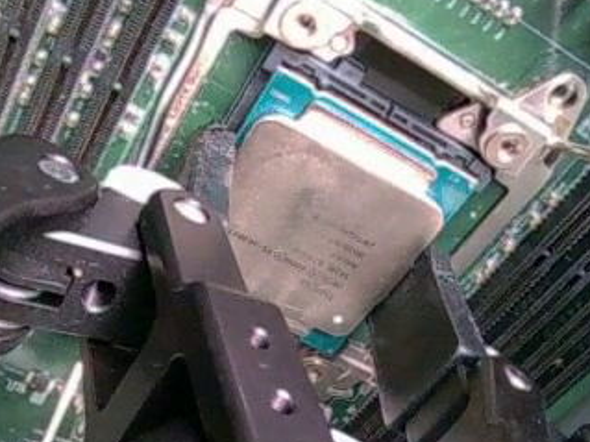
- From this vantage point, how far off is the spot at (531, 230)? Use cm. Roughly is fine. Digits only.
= 16
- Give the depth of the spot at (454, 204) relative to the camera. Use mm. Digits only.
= 154
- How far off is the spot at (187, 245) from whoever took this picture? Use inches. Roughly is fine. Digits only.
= 4
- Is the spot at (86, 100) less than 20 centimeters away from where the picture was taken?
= yep
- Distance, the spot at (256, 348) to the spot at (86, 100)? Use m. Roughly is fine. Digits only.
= 0.08
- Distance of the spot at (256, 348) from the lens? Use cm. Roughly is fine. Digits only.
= 8
